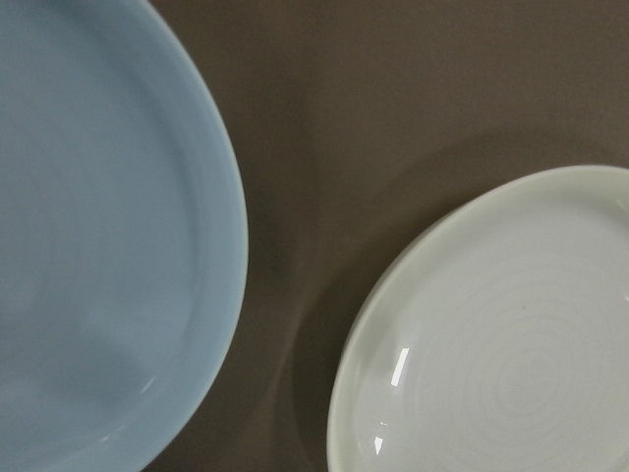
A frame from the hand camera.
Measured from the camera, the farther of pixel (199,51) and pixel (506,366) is pixel (506,366).
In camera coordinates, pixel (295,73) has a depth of 147 mm.
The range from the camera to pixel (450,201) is 169 mm.
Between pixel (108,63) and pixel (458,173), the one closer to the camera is pixel (108,63).
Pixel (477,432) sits 189 mm from the camera.
